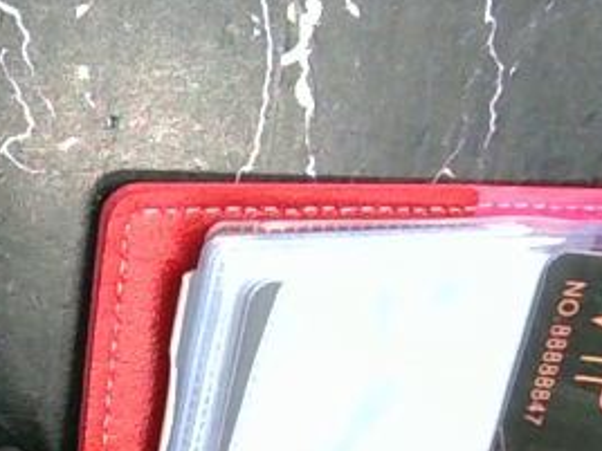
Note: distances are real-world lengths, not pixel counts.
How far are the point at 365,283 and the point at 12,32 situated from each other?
59mm

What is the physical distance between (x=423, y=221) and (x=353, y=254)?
1.7cm

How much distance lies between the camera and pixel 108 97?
0.127 meters

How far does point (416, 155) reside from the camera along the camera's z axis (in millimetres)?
152

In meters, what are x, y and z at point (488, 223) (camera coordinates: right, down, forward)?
(0.027, 0.000, 0.158)

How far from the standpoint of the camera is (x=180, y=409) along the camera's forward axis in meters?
0.142

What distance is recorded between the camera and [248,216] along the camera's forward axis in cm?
14.0

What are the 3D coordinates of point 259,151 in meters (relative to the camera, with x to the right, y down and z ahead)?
(-0.006, -0.010, 0.140)

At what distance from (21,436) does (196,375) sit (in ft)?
0.091

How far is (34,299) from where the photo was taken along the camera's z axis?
13.2 centimetres

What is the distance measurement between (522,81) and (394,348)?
0.042m

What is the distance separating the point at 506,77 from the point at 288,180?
3.5cm

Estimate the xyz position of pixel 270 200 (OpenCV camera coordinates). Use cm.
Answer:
(-0.5, -0.3, 14.1)

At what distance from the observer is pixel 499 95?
0.155 m

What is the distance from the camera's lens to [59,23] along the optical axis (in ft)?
0.397

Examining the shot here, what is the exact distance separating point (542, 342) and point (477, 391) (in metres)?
0.012

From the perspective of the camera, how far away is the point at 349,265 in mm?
139

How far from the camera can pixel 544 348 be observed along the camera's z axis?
15.8 cm
